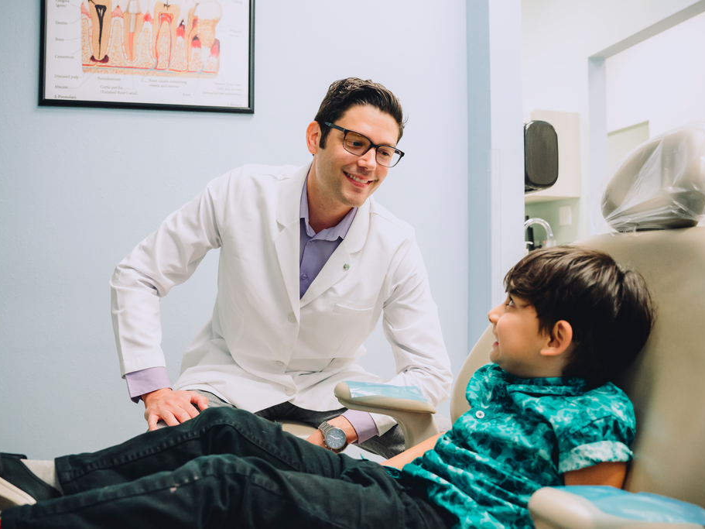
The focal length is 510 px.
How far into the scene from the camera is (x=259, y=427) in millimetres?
832

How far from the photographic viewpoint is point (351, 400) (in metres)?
0.94

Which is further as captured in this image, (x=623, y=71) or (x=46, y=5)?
(x=623, y=71)

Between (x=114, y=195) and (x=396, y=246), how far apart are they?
40.2 inches

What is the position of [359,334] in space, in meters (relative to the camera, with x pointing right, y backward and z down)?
(0.02, -1.39, 0.19)

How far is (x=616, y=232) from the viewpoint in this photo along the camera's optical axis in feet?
2.95

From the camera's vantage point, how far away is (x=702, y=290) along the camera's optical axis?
0.72 metres

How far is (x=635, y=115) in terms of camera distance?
3.84 meters

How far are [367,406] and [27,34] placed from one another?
1.69m

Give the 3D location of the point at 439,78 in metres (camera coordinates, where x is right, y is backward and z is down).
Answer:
(0.34, -2.01, -0.73)

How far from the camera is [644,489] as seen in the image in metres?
0.67

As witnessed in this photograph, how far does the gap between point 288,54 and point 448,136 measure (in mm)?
691

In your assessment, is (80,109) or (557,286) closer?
(557,286)

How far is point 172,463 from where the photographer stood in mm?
785

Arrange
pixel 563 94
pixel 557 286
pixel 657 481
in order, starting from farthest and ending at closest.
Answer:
pixel 563 94, pixel 557 286, pixel 657 481

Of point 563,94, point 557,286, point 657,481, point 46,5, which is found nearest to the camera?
point 657,481

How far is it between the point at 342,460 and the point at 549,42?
3.72 metres

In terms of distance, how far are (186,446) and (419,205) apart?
1.40 meters

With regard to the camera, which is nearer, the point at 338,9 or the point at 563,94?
the point at 338,9

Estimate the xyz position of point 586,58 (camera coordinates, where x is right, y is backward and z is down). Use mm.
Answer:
(1555, -3396, -1367)

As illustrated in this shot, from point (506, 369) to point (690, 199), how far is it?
1.27 ft

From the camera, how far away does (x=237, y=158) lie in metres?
1.83

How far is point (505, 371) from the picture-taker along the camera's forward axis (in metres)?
0.93
